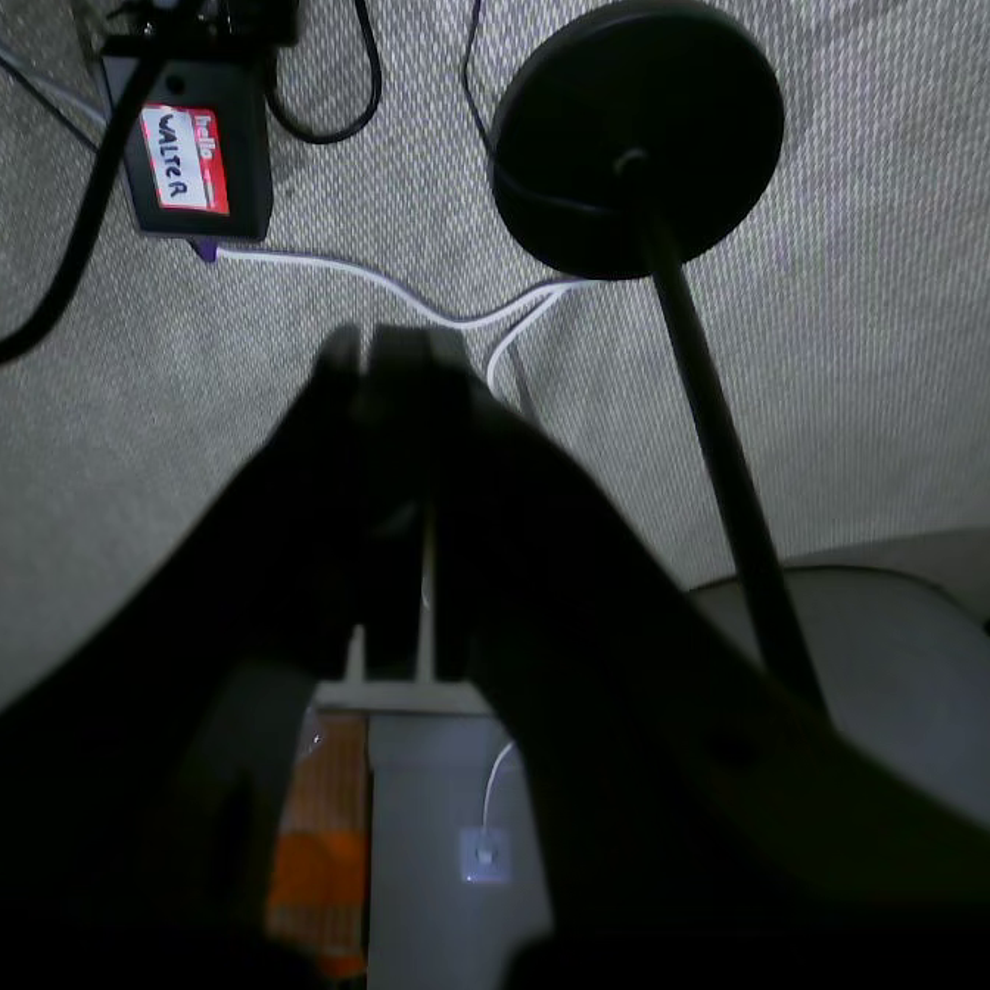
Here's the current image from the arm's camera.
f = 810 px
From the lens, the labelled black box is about 57.0 cm away.
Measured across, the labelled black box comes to 9.8 cm.
